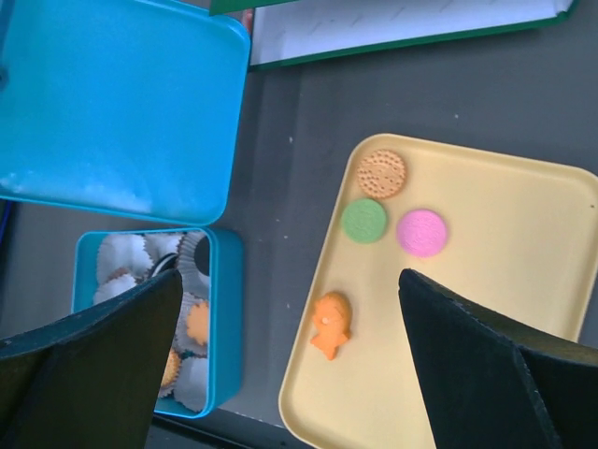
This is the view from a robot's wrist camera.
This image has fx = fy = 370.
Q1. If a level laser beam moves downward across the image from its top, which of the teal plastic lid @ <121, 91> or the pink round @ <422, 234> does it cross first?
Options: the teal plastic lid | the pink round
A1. the teal plastic lid

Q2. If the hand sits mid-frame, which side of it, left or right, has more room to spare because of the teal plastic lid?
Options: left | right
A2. right

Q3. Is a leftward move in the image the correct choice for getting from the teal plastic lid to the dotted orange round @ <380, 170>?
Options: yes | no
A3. no

